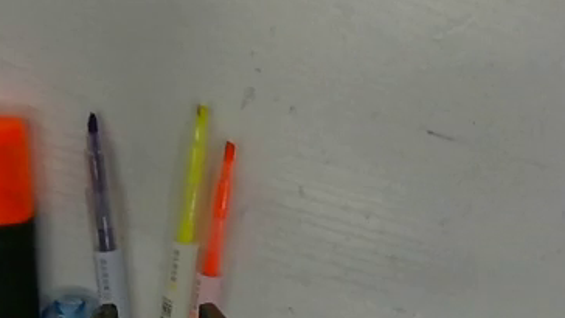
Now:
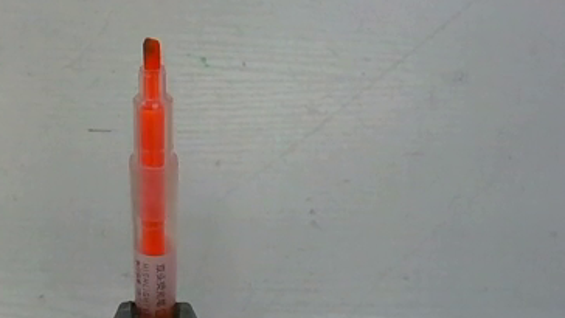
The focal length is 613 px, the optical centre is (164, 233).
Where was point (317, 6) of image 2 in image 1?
out of view
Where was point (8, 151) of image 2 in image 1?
[313, 129]
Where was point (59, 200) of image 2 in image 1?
[355, 207]
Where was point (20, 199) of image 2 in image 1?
[307, 193]
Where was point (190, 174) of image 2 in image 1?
[527, 218]
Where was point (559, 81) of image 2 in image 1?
out of view
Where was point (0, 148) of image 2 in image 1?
[305, 123]
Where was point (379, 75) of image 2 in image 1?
out of view
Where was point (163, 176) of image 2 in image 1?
moved
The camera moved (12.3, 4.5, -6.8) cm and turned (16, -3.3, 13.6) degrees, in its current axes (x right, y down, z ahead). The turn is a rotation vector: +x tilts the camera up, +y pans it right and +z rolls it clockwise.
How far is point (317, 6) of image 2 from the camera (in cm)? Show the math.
Match in image 1: out of view, so can't triangulate
Depth ≈ 25.0 cm
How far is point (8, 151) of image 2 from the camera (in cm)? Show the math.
Match in image 1: (313, 129)
Lens distortion: small
With the camera's turn undone = (313, 129) rotated by (-16, 3.3, -13.6) degrees = (340, 263)
Shift in x = 340 - 8 = 332 px
Pixels from centre = 340 - 164 = 176 px
Depth = (focal length * move right - pixels from centre * move ahead) / shift = (613 * 12.3 - 176 * (-6.8)) / 332 = (7539.9 - (-1196.8)) / 332 = 8736.7 / 332 = 26.3 cm
